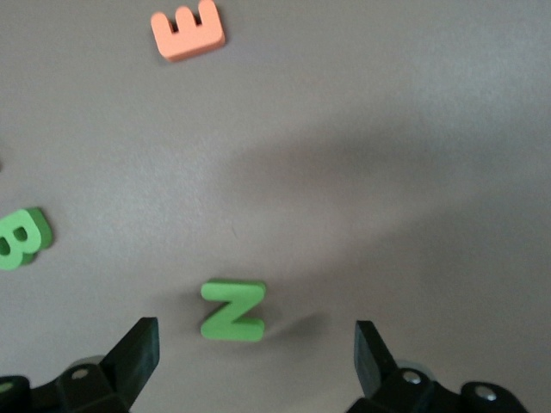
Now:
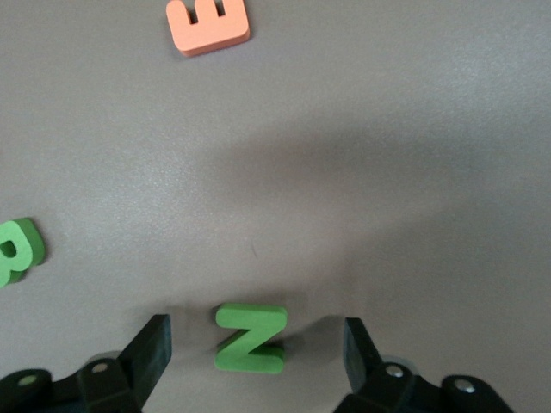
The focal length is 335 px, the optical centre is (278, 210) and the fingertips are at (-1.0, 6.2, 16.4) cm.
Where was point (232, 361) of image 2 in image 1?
[217, 330]
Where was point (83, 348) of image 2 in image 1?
[87, 322]
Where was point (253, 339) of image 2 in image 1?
[235, 310]
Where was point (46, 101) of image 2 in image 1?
[49, 104]
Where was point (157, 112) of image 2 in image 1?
[146, 111]
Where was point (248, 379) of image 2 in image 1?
[232, 348]
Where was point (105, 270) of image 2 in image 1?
[104, 252]
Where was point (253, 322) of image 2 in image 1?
[234, 295]
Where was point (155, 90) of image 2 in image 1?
[144, 92]
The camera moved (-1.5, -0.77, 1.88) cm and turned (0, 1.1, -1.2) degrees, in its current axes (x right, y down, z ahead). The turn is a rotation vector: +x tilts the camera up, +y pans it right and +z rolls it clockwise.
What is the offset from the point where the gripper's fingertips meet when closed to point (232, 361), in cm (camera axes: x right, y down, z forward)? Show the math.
Match in image 1: (217, 330)
Lens distortion: small
Without the rotation = (217, 330) rotated by (0, -1.1, 1.2) degrees = (208, 329)
Parallax in y = 329 - 361 = -32 px
Pixels from centre = 329 - 210 = 119 px
Depth = (focal length * move down - pixels from centre * move ahead) / parallax = (335 * (-0.77) - 119 * 1.88) / (-32) = (-257.95 - 223.72) / (-32) = -481.67 / (-32) = 15.1 cm
Right of the camera = (x - centre x) * depth / focal length = (232 - 278) * 15.1 / 335 = -2.1 cm
Down from the camera = (y - centre y) * depth / focal length = (361 - 210) * 15.1 / 335 = 6.8 cm
From the fingertips = (right, down, depth) - fingertips = (-2.1, 6.8, 15.1) - (-1.0, 6.2, 16.4) = (-1.1, 0.6, -1.3) cm
Between the fingers? yes
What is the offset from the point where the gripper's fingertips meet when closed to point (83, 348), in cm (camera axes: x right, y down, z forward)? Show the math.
Match in image 1: (87, 322)
Lens distortion: small
Without the rotation = (87, 322) rotated by (0, -1.1, 1.2) degrees = (76, 319)
Parallax in y = 319 - 348 = -29 px
Pixels from centre = 319 - 210 = 109 px
Depth = (focal length * move down - pixels from centre * move ahead) / parallax = (335 * (-0.77) - 109 * 1.88) / (-29) = (-257.95 - 204.92) / (-29) = -462.87 / (-29) = 16.0 cm
Right of the camera = (x - centre x) * depth / focal length = (83 - 278) * 16.0 / 335 = -9.3 cm
Down from the camera = (y - centre y) * depth / focal length = (348 - 210) * 16.0 / 335 = 6.6 cm
From the fingertips = (right, down, depth) - fingertips = (-9.3, 6.6, 16.0) - (-1.0, 6.2, 16.4) = (-8.3, 0.4, -0.4) cm
Between the fingers? no
